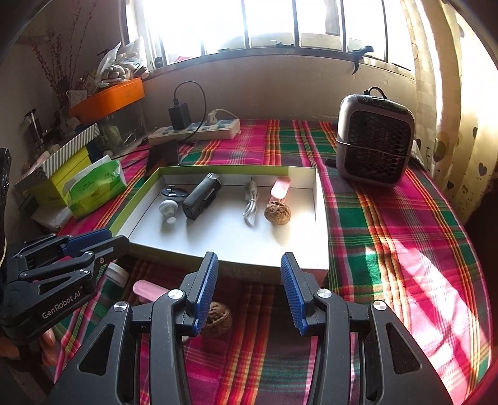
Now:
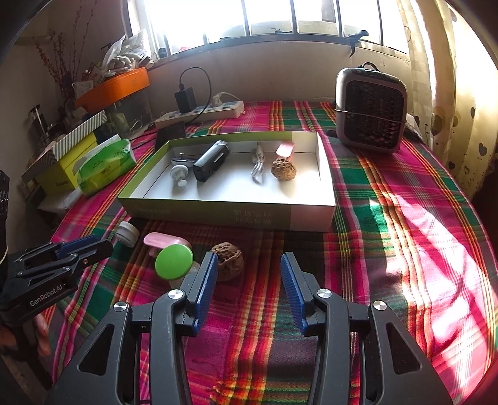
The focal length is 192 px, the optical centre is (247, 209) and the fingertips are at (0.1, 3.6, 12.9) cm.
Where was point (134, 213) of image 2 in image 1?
[123, 251]
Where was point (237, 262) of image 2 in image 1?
[224, 323]
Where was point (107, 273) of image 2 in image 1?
[99, 311]
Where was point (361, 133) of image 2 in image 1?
[363, 167]
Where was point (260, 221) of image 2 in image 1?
[250, 277]
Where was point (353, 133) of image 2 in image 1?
[354, 167]
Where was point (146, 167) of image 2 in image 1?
[135, 198]
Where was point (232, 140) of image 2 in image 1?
[224, 172]
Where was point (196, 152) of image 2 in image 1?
[187, 182]
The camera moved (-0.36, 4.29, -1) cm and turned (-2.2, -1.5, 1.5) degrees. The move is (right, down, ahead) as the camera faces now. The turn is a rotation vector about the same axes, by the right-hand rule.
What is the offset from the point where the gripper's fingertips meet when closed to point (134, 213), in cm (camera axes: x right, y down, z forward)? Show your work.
In image 1: (123, 251)
Lens distortion: too large to triangulate
Estimated depth ~ 21.4 cm
Right of the camera ~ -14.3 cm
Down from the camera ~ 0.6 cm
Offset = (right, down, depth) - fingertips = (-14.3, 0.6, 21.4) - (0.1, 3.6, 12.9) = (-14.4, -3.0, 8.5) cm
Between the fingers? no
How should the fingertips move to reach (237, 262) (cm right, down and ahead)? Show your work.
In image 1: (224, 323)
Lens distortion: too large to triangulate
Estimated depth ~ 14.3 cm
Right of the camera ~ -0.8 cm
Down from the camera ~ 4.1 cm
Offset = (right, down, depth) - fingertips = (-0.8, 4.1, 14.3) - (0.1, 3.6, 12.9) = (-0.9, 0.5, 1.4) cm
Between the fingers? maybe
